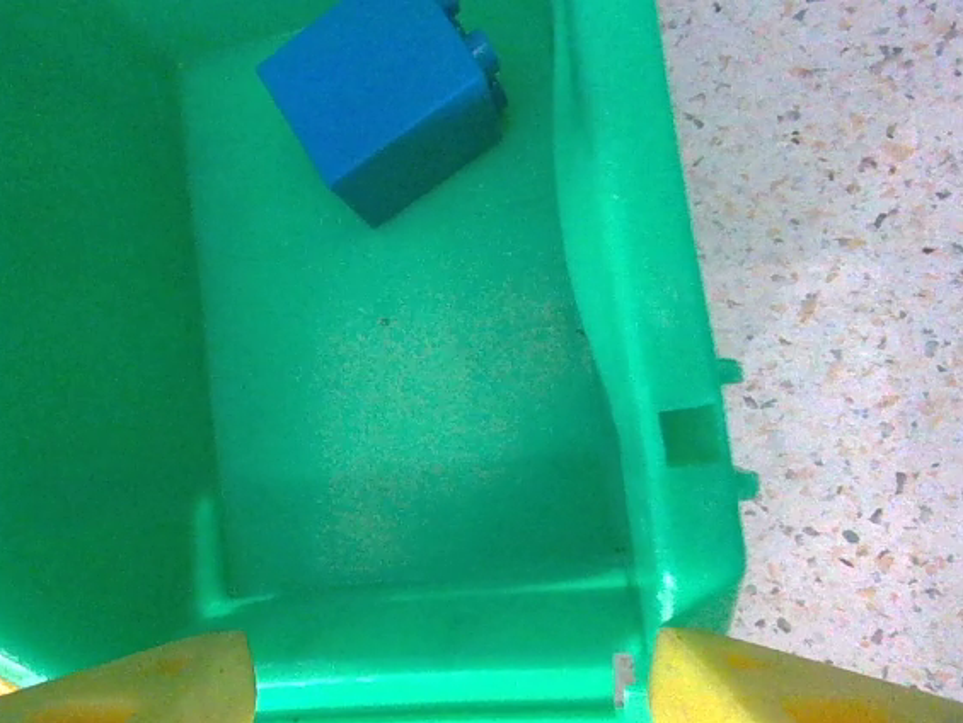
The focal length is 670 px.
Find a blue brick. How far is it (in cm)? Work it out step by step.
Location: (391, 98)
Edges: (307, 150), (474, 33)
Span in the image = sqrt((474 - 307)**2 + (150 - 33)**2) = 204 px
Physical span ~ 4.1 cm
Depth = focal length * physical span / span in the image = 670 * 4.1 / 204 = 13.5 cm
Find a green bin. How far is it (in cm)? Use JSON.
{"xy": [416, 452], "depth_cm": 16.3}
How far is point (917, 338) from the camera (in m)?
0.14
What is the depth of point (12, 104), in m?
0.12
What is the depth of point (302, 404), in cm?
16.9
